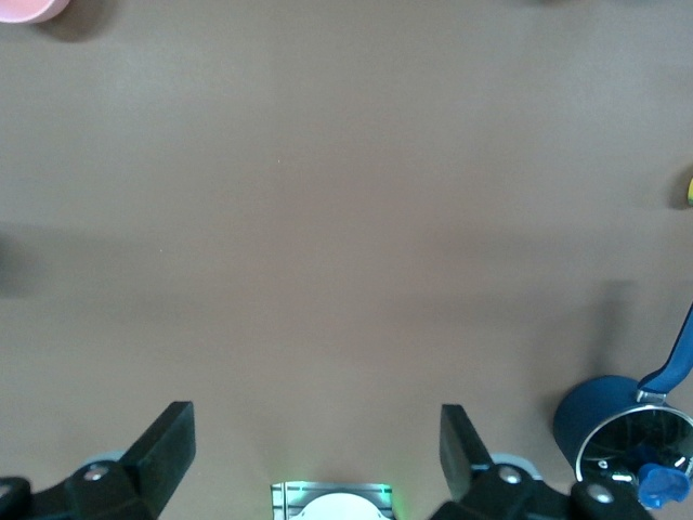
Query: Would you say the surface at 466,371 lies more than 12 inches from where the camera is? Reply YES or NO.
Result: YES.
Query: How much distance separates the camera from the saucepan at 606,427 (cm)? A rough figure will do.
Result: About 55 centimetres.
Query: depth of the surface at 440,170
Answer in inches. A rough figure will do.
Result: About 21 inches.
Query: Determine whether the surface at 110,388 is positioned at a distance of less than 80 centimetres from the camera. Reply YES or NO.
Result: YES.
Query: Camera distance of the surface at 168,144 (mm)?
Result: About 525 millimetres.
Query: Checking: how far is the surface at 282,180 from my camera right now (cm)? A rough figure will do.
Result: About 54 centimetres.
